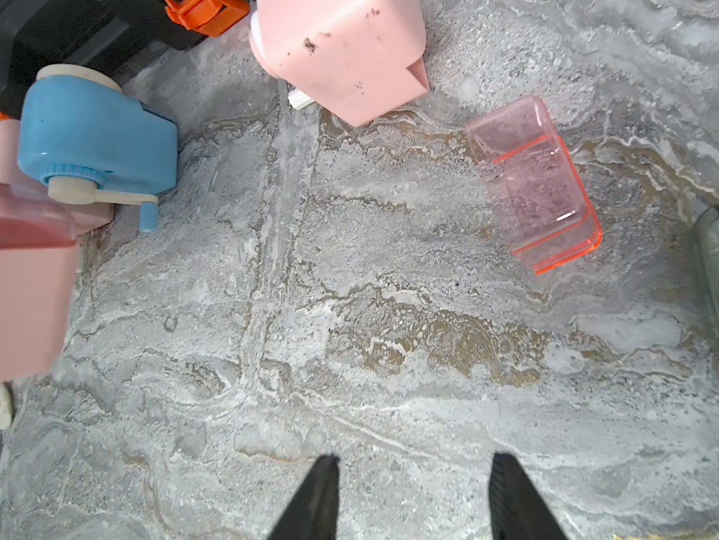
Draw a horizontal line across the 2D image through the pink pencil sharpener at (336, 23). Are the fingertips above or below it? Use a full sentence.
The fingertips appear below the pink pencil sharpener at (336, 23) in the 2D image.
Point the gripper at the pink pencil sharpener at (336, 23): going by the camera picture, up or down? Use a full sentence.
In the camera picture, the jaws need to travel toward the pink pencil sharpener at (336, 23) by going up.
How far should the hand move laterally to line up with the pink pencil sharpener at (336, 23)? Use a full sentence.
Seen from the wrist camera, the pink pencil sharpener at (336, 23) is offset from the fingertips by 1.4 inches to the left.
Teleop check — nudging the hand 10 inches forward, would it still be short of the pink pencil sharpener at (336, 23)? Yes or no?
no
